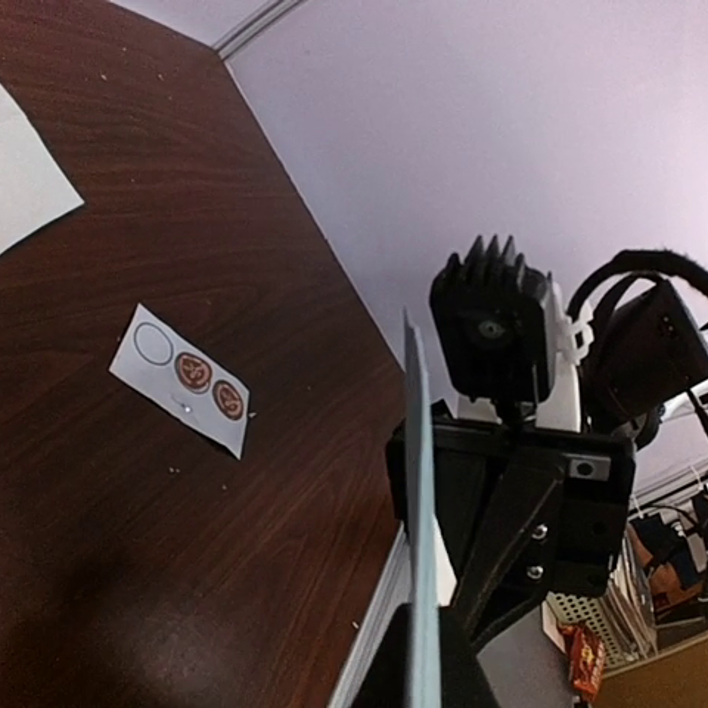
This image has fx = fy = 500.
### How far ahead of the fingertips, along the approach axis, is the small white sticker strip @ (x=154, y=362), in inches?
approx. 8.1 inches

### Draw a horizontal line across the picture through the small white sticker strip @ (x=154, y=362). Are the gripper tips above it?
no

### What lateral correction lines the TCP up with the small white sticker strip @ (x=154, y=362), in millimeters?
179 millimeters to the left

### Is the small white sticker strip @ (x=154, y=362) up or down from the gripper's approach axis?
down

